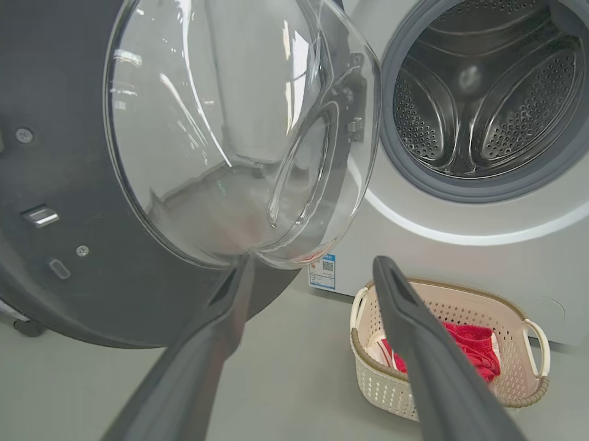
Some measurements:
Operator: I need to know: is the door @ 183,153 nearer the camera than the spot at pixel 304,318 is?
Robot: yes
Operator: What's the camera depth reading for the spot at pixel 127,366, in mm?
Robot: Depth: 607 mm.
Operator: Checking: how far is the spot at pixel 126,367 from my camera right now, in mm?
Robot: Around 605 mm.
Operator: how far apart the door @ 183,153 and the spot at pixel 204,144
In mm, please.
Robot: Estimated: 17 mm.
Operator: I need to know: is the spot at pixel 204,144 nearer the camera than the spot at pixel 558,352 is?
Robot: yes
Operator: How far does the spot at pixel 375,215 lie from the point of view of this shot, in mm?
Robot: I'd estimate 571 mm.
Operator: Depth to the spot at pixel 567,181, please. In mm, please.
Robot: The spot at pixel 567,181 sits about 424 mm away.
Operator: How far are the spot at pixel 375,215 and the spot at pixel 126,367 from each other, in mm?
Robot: Best guess: 566 mm.
